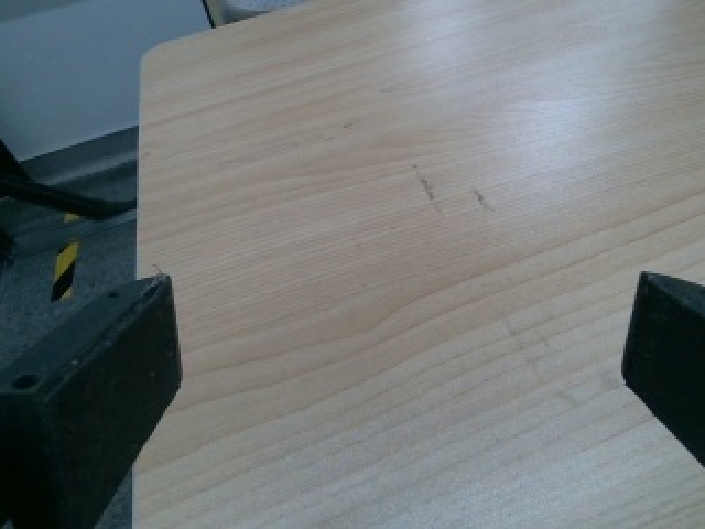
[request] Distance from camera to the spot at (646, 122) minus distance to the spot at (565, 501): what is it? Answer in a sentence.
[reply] Along the optical axis, the spot at (646, 122) is offset behind the spot at (565, 501) by 106 millimeters.
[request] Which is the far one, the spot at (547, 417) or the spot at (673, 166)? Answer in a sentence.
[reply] Of the pair the spot at (547, 417) and the spot at (673, 166), the one farther out is the spot at (673, 166).
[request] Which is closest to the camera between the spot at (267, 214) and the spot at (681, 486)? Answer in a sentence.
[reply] Looking at the spot at (267, 214) and the spot at (681, 486), what sits nearer the lens is the spot at (681, 486).
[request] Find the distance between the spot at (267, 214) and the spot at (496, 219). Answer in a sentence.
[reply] The Euclidean distance from the spot at (267, 214) to the spot at (496, 219) measures 115 millimeters.
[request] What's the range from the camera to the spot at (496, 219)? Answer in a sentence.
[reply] The spot at (496, 219) has a depth from the camera of 223 millimeters.
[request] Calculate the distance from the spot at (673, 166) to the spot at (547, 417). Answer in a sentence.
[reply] The direct distance between the spot at (673, 166) and the spot at (547, 417) works out to 147 millimeters.
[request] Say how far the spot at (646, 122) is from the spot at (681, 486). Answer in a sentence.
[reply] The estimated distance from the spot at (681, 486) to the spot at (646, 122) is 186 millimeters.
